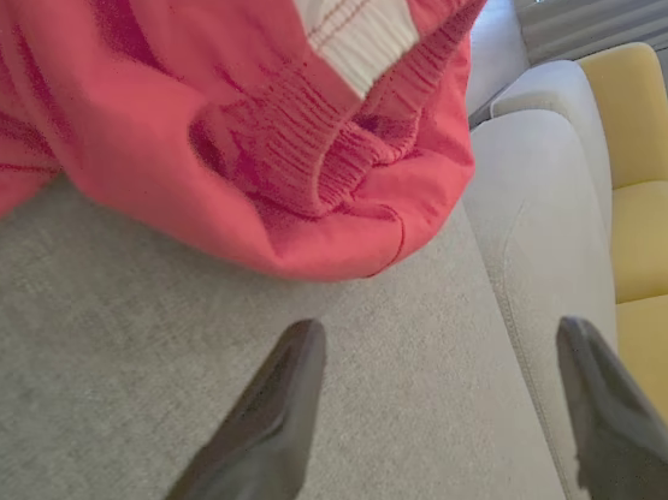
<question>quick q: pixel <161, 359> under 63 millimetres from the cam?</question>
<answer>no</answer>
<question>Looking at this photo, is pixel <207, 378> farther from the camera than pixel <468, 358>?</question>
<answer>no</answer>
<question>What's the 3D distance pixel <405, 435> to pixel <411, 367>?</question>
<answer>32 millimetres</answer>
<question>What's farther from the viewpoint: pixel <234, 57> or pixel <405, 435>?</question>
<answer>pixel <405, 435></answer>
<question>What is the distance between the camera and pixel <532, 344>?</question>
<answer>617 millimetres</answer>
<question>How far is pixel <468, 358> to pixel <207, 378>?</question>
<answer>195 millimetres</answer>
